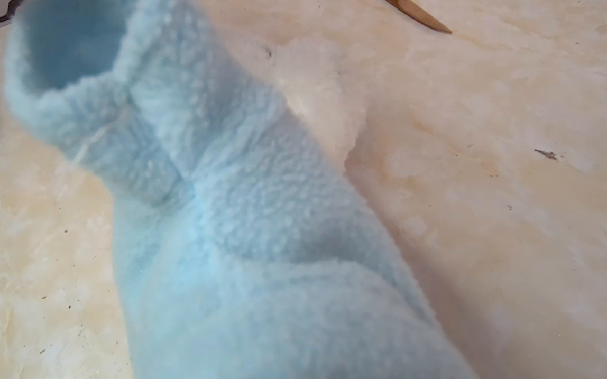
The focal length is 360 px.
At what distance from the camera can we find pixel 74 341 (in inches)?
7.66

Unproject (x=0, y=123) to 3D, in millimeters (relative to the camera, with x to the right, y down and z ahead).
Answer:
(-305, -63, 305)

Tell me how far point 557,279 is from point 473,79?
0.18 metres

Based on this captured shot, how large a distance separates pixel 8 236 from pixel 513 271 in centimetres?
34.2

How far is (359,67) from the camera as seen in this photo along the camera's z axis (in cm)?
35.9

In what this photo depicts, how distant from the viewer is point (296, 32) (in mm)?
397

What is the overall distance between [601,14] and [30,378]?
1.841 feet

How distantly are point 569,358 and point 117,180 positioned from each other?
238 mm

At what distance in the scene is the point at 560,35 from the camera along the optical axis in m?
0.39

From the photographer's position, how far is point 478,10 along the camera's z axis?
16.48 inches

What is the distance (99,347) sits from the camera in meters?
0.19

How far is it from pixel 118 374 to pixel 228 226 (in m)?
0.18

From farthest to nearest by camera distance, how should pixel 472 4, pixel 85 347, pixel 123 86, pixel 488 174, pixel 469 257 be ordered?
1. pixel 472 4
2. pixel 488 174
3. pixel 469 257
4. pixel 85 347
5. pixel 123 86

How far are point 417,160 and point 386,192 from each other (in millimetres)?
39

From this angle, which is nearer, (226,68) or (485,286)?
(226,68)

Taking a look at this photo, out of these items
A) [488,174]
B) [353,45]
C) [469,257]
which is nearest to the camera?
[469,257]

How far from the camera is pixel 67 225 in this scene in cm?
24.1

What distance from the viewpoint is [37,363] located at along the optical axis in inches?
7.30

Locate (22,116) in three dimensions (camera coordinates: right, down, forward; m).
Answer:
(-0.041, -0.010, 0.045)

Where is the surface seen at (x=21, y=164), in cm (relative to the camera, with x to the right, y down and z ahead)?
(-25.2, -2.1, 27.5)

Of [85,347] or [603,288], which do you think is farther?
[603,288]

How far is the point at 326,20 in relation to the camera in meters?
0.41

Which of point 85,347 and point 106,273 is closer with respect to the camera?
point 85,347
